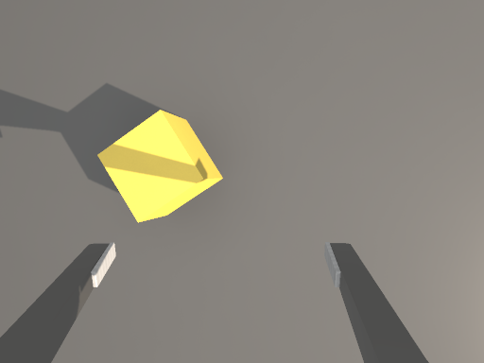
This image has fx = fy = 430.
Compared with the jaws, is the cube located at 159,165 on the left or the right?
Left
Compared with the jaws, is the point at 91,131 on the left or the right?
Left
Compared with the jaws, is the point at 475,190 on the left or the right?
Right
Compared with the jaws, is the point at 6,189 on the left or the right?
Left
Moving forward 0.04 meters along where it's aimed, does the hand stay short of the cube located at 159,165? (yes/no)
Yes
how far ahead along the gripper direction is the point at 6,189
4.3 inches
